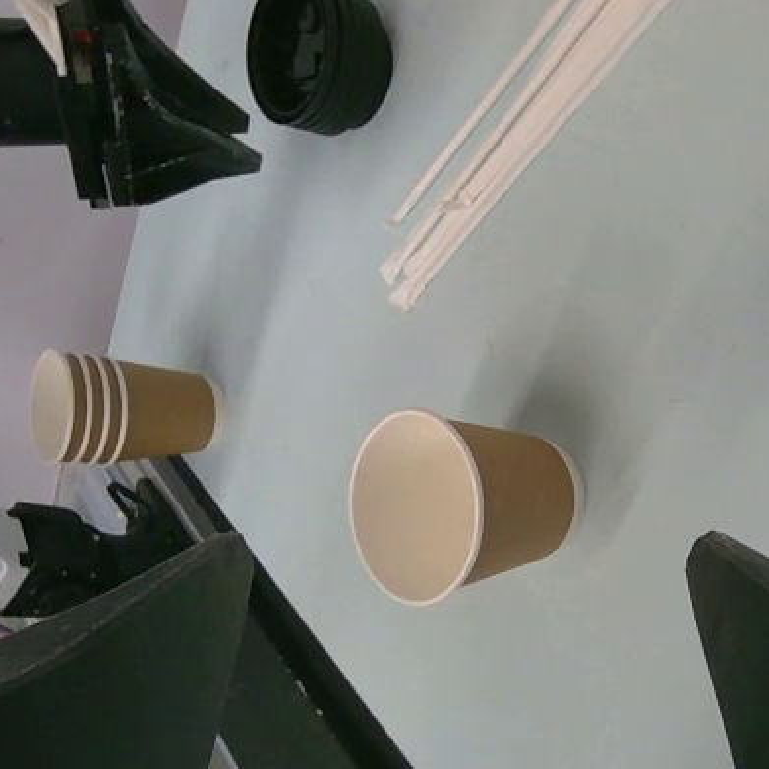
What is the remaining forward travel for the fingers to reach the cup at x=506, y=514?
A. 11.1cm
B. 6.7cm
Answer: A
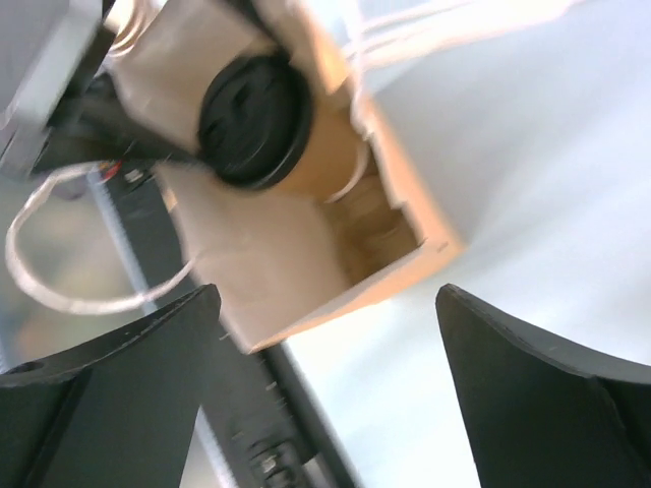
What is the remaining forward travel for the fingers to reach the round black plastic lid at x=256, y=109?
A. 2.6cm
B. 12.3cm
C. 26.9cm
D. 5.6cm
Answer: B
